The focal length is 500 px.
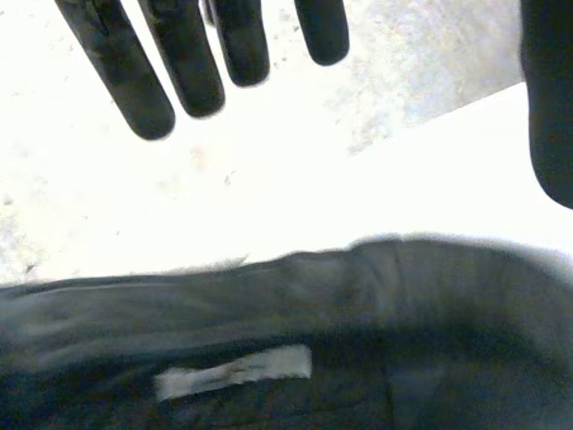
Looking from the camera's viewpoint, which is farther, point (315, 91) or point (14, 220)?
point (315, 91)

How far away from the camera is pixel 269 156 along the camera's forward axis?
0.791 meters

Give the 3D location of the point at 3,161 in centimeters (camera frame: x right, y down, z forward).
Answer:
(-32.5, -6.2, 58.3)

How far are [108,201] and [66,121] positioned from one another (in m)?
0.112

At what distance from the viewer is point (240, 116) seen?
774 millimetres

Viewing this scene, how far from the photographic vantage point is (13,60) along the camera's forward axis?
23.92 inches

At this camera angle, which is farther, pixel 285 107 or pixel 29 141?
pixel 285 107

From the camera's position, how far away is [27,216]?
1.927 ft

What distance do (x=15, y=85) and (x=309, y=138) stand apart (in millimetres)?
437

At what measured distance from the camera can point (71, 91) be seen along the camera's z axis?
0.639 m

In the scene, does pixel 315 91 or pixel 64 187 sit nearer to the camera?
pixel 64 187

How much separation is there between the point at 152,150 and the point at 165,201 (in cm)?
7.2

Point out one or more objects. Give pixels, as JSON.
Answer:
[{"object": "white label", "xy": [233, 373]}]

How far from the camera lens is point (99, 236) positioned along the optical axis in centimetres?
62.8

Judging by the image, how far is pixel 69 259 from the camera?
60.4 centimetres

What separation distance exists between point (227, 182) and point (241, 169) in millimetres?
33

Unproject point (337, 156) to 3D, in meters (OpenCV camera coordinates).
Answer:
(0.091, -0.103, 0.869)

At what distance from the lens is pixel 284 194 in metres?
0.794
